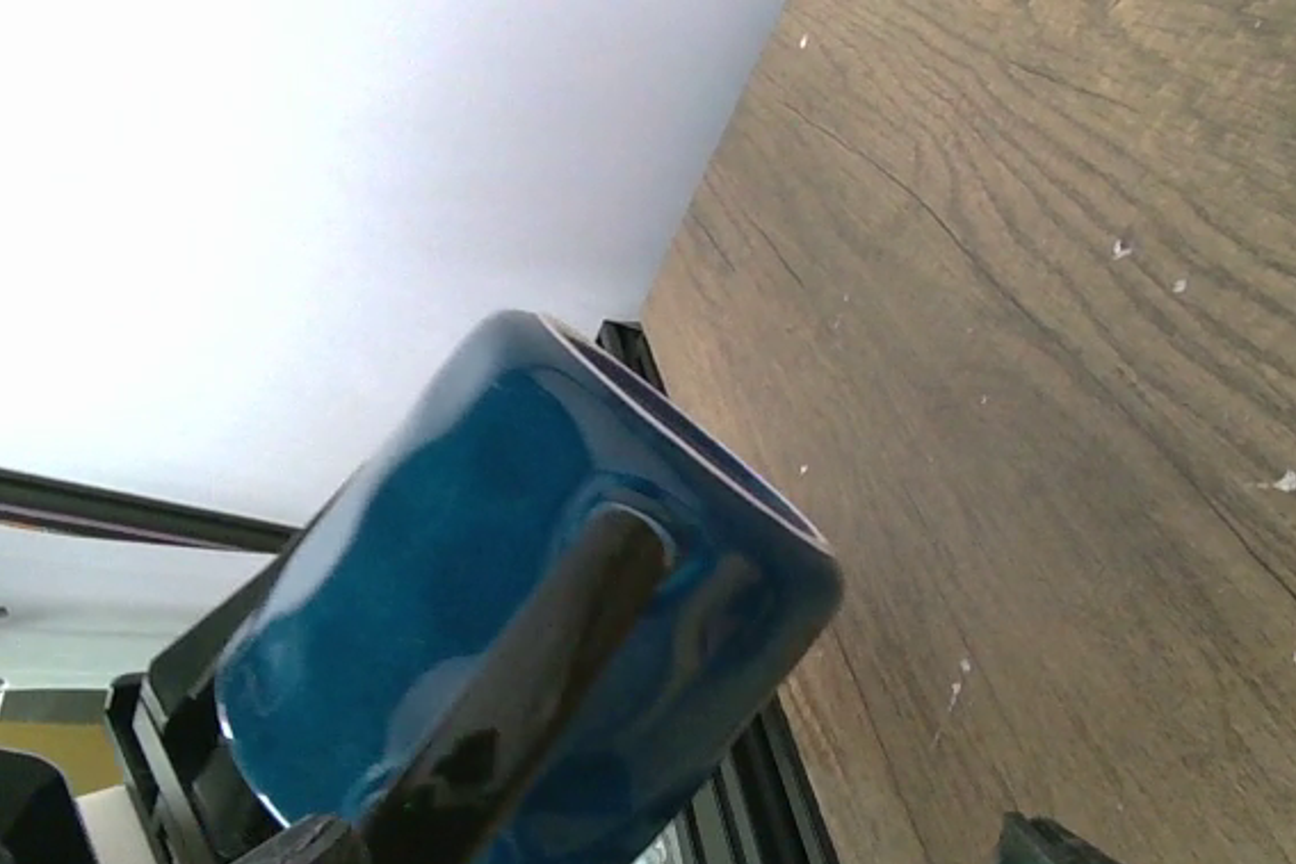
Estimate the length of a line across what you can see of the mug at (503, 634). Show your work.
Physical size ~ 7.7 cm
Endpoints: (335, 495), (693, 792)
Size in pixels = sqrt((693 - 335)**2 + (792 - 495)**2) = 465 px
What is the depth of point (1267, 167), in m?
0.231
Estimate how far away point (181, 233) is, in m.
0.601
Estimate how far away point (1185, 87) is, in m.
0.259
